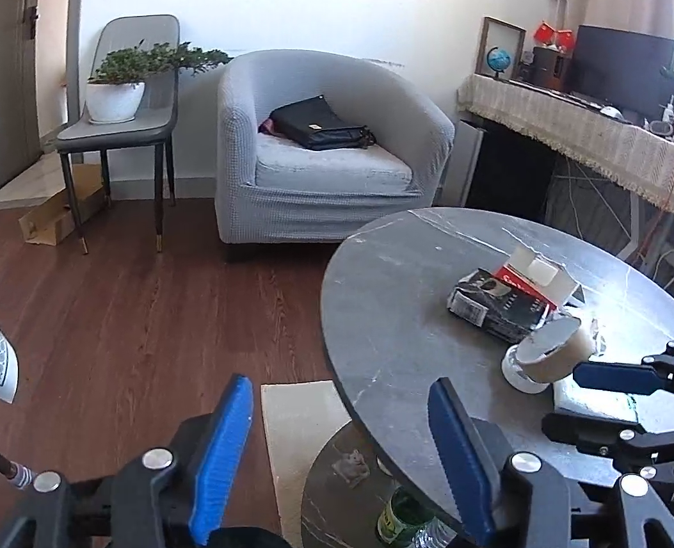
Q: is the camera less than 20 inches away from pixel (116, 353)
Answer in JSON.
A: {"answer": false}
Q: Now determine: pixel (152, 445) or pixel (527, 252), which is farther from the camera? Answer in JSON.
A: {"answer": "pixel (152, 445)"}
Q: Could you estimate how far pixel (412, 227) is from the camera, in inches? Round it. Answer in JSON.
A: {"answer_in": 17}
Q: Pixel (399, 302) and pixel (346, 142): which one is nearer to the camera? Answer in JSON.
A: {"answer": "pixel (399, 302)"}
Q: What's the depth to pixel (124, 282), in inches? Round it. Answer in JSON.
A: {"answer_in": 44}
